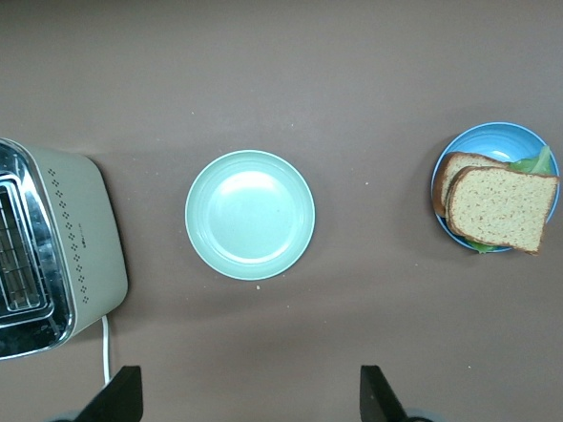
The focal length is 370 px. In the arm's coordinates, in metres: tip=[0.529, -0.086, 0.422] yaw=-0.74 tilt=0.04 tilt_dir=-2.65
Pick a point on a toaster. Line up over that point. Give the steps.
Toaster: at (47, 272)
Going straight down, the gripper lands at: (273, 239)
Gap right in the picture ≈ -0.251 m
Gap up in the picture ≈ -0.007 m
Picture right, in the arm's axes = (cos(yaw), sin(yaw)) = (cos(-0.74), sin(-0.74)) = (0.738, -0.674)
Picture up, in the arm's axes = (-sin(yaw), cos(yaw)) = (0.674, 0.738)
Move = gap right × picture right + gap up × picture up = -0.251 × (0.738, -0.674) + (-0.007) × (0.674, 0.738) = (-0.190, 0.164) m
Target = tip + move = (0.529, -0.086) + (-0.190, 0.164) = (0.339, 0.078) m
Distance to move = √((-0.190)² + 0.164²) = 0.251 m
Lined up before the move (within 0.02 m)? 0.251 ≥ 0.02, so no
